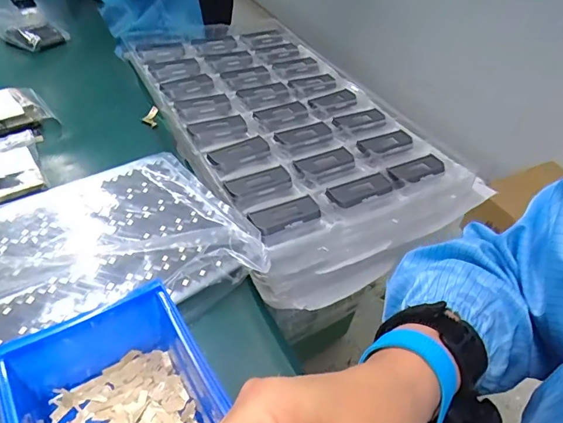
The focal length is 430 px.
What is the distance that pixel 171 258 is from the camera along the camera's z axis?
0.380 metres

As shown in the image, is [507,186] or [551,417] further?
[507,186]

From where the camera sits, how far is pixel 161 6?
840 mm

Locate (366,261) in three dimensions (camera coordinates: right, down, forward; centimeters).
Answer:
(9.3, 5.5, 47.2)

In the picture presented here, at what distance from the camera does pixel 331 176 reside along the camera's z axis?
19.83 inches

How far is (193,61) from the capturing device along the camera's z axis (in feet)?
2.190

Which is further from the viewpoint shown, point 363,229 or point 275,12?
point 275,12

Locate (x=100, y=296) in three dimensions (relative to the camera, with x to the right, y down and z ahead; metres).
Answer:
(-0.146, 0.068, 0.345)

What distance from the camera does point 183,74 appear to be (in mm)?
657

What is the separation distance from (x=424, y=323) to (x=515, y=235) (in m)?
0.099

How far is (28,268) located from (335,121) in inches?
16.00

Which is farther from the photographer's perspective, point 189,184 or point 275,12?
point 275,12

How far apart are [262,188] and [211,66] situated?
0.294m

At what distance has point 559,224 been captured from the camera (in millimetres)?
239

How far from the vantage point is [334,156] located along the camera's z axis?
20.85 inches

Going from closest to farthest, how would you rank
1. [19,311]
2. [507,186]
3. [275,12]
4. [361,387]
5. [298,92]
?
[361,387], [19,311], [298,92], [507,186], [275,12]

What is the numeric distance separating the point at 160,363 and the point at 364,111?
1.506 feet

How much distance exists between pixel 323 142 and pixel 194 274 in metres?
0.265

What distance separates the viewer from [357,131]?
566 mm

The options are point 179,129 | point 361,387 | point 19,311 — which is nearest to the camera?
point 361,387

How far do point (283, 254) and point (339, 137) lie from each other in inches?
8.27

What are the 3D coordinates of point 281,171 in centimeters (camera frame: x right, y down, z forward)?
(0.0, -4.7, 49.9)

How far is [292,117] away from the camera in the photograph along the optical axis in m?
0.592
